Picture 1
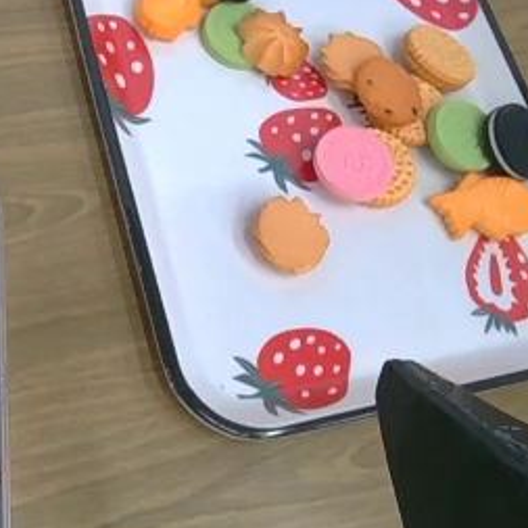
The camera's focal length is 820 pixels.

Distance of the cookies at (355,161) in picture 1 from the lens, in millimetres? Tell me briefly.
443 millimeters or so.
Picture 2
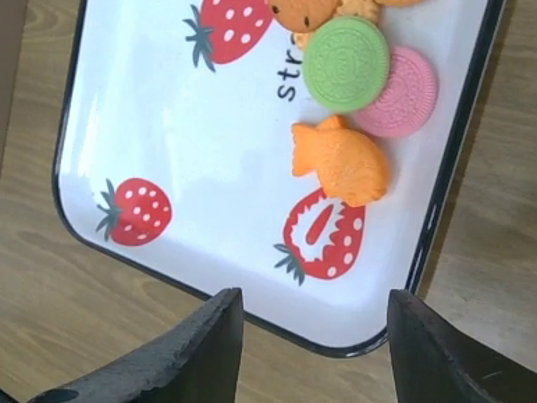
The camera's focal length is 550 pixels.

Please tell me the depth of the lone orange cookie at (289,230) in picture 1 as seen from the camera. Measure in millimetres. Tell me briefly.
Maybe 422 millimeters.
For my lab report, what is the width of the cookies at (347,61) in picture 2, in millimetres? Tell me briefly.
Roughly 44 millimeters.
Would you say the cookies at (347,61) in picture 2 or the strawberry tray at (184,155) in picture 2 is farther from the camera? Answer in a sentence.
The more distant is the strawberry tray.
